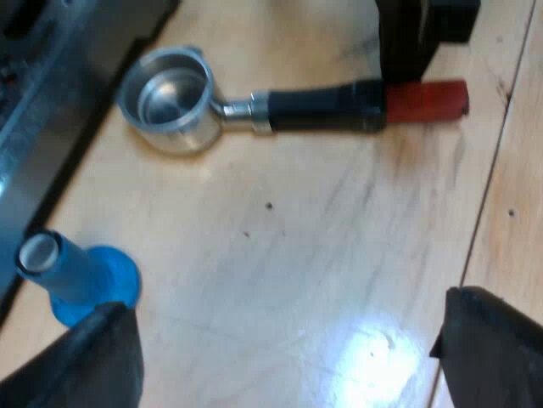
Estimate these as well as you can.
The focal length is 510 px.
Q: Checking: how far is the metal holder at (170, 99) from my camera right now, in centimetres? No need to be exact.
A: 34 cm
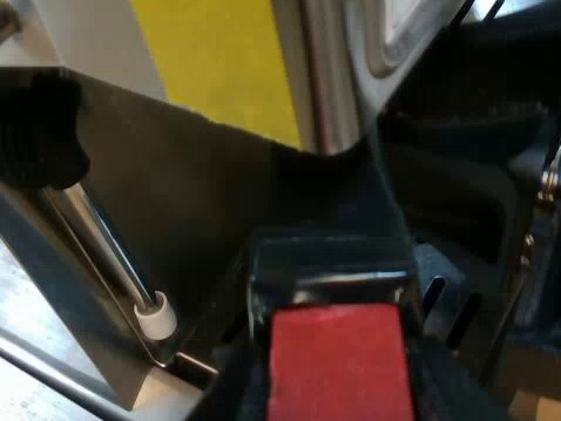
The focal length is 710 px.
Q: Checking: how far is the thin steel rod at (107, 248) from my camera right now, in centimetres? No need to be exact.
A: 23 cm
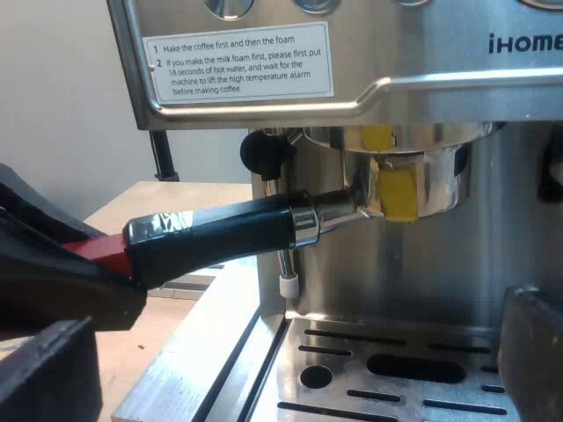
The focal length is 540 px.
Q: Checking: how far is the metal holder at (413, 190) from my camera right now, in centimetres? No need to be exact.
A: 24 cm
